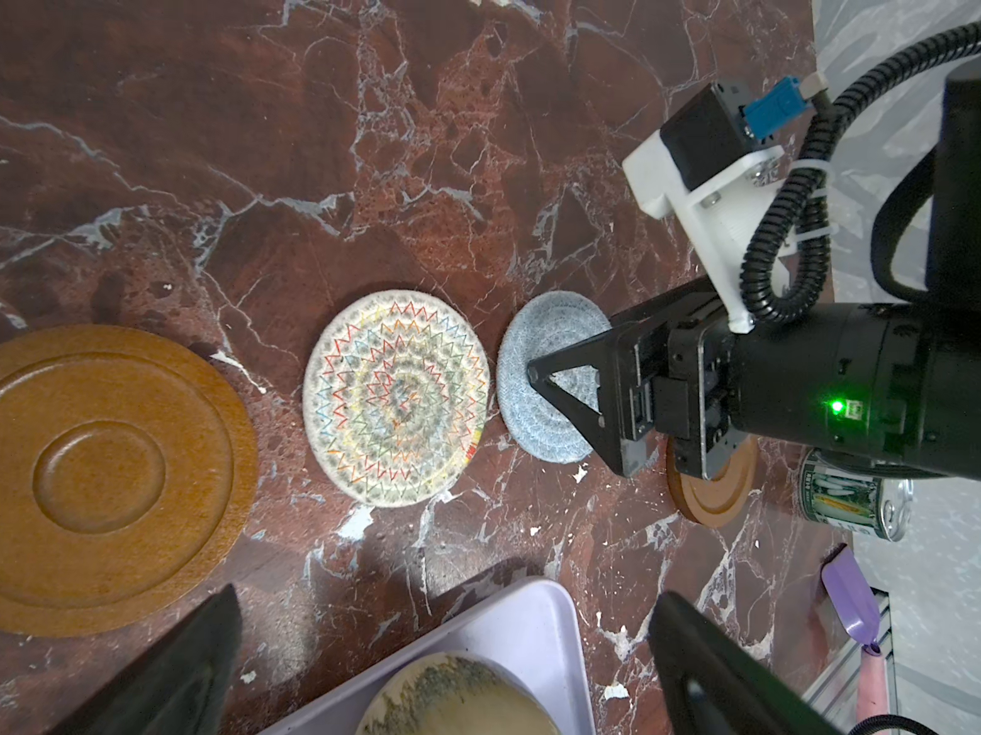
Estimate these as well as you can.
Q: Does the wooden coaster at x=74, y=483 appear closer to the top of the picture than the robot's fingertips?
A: Yes.
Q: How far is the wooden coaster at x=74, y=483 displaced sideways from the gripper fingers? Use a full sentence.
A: The lateral move that lines the hand up with the wooden coaster at x=74, y=483 is 13.9 centimetres left.
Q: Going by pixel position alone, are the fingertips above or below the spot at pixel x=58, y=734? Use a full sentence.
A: The fingertips appear above the spot at pixel x=58, y=734 in the picture.
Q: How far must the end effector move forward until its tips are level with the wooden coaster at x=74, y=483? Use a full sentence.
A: Only counting the approach direction, the wooden coaster at x=74, y=483 is forward of the fingertip plane by 6.4 centimetres.
